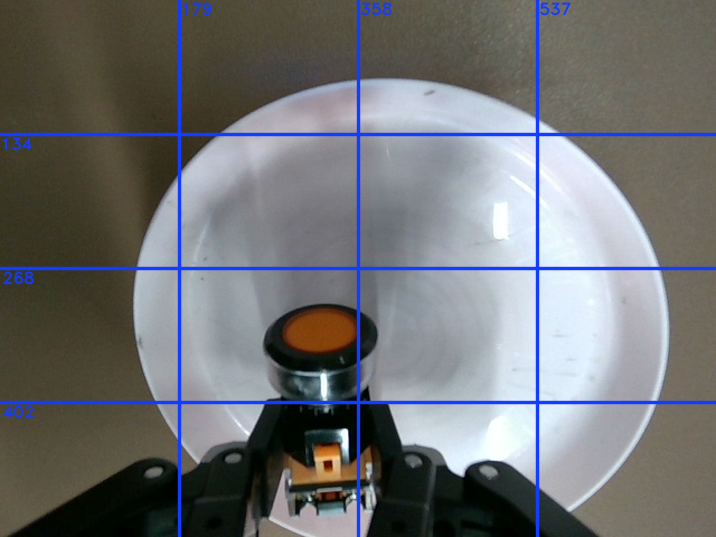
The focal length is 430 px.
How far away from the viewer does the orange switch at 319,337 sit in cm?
14.1
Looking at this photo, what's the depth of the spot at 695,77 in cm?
12.9
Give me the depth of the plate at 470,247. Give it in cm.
15.3
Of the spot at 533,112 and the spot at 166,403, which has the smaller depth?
spot at 533,112
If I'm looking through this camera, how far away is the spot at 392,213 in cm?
15.2
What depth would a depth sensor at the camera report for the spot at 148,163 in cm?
16.0
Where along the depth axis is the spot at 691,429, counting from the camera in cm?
16.8
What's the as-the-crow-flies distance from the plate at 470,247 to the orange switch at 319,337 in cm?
6.1
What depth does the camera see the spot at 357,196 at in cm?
15.1
